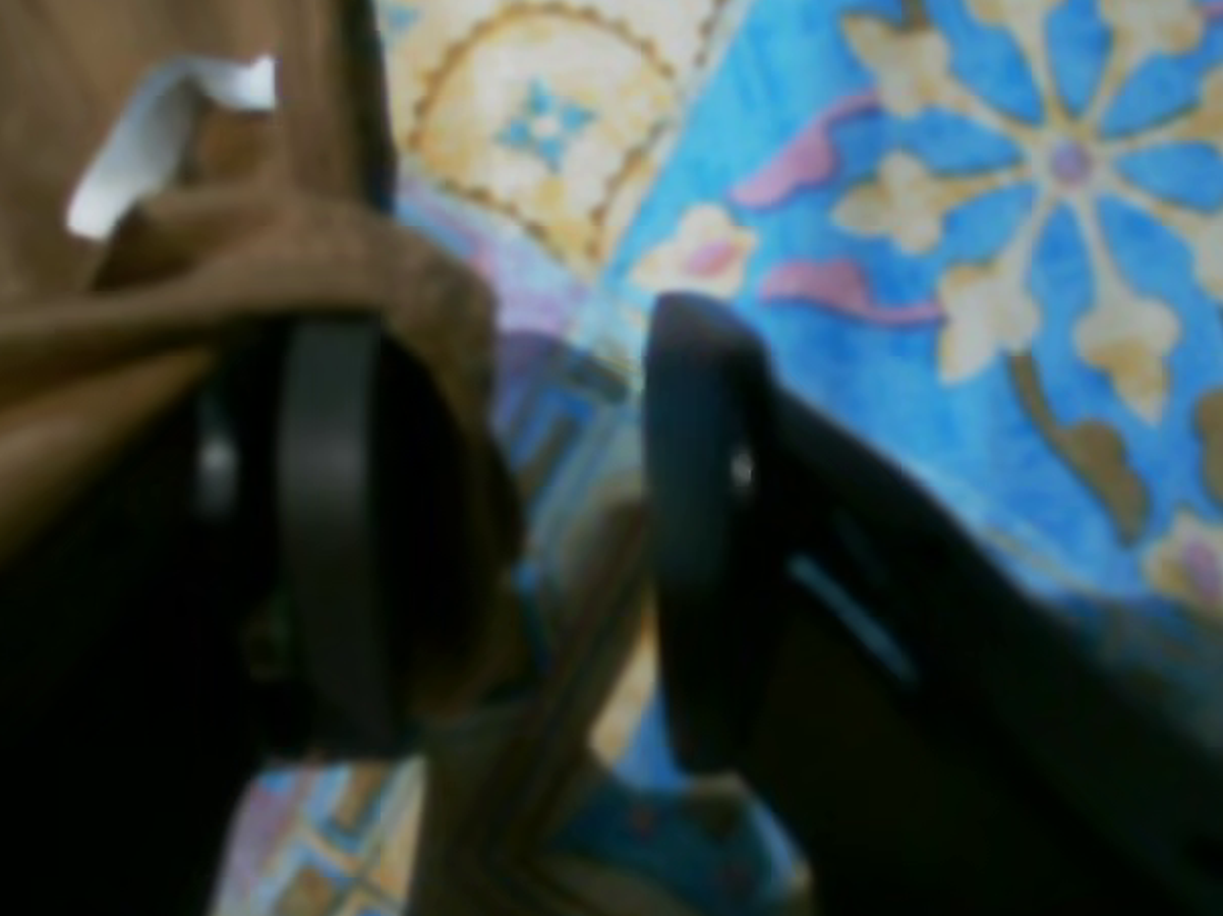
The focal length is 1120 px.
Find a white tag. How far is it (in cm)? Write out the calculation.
Location: (167, 135)
Edge pixels: (66, 209), (245, 61)
Apparent size = √((245 - 66)² + (209 - 61)²) = 232 px
Real size ≈ 2.8 cm
Distance = focal length × real size / apparent size = 1120 × 2.8 / 232 = 13.5 cm
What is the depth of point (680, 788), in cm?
13.4
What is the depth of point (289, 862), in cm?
13.8
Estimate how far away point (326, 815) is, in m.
0.138
